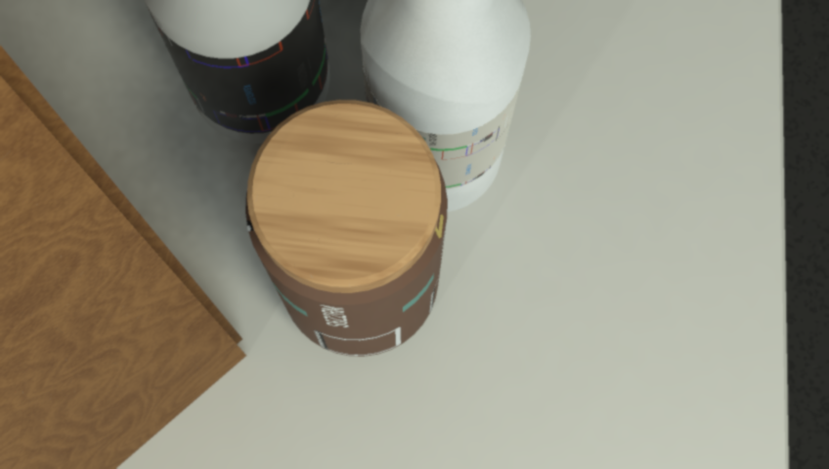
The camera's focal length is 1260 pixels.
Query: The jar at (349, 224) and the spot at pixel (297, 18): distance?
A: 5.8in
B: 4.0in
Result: B
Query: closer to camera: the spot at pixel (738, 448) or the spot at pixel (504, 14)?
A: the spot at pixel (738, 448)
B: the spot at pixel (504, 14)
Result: B
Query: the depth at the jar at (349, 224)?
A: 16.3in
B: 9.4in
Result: A
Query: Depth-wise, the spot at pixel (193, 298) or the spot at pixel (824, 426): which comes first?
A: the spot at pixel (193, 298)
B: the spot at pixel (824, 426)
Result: A
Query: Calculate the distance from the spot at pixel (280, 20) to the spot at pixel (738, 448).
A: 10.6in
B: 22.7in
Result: A
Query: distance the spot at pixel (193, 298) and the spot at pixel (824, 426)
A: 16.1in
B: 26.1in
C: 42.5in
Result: C
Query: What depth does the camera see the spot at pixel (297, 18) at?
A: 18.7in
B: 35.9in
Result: A
